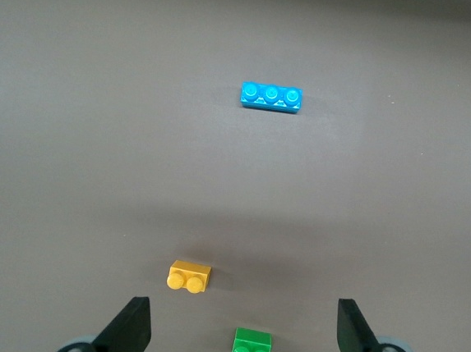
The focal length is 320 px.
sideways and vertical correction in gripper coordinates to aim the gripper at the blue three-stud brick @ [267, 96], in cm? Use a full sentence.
The sideways and vertical offset from the gripper's axis to the blue three-stud brick @ [267, 96] is 1.3 centimeters right and 17.0 centimeters up.
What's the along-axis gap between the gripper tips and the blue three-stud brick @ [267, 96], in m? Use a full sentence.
Only counting the approach direction, the blue three-stud brick @ [267, 96] is forward of the fingertip plane by 0.338 meters.
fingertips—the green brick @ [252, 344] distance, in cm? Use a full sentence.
The distance from the fingertips to the green brick @ [252, 344] is 41.9 centimeters.
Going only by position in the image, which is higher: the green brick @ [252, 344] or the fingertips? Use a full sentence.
The fingertips are higher in the image.
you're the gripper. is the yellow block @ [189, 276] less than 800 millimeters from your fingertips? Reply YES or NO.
YES.
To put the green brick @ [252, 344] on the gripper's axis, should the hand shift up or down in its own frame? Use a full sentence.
In gripper coordinates, the vertical direction toward the green brick @ [252, 344] is down.
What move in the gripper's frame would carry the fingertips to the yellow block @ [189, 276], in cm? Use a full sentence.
The fingertips will meet the yellow block @ [189, 276] after a gripper-frame move of 11.4 centimeters left, 11.6 centimeters down and 34.4 centimeters forward.
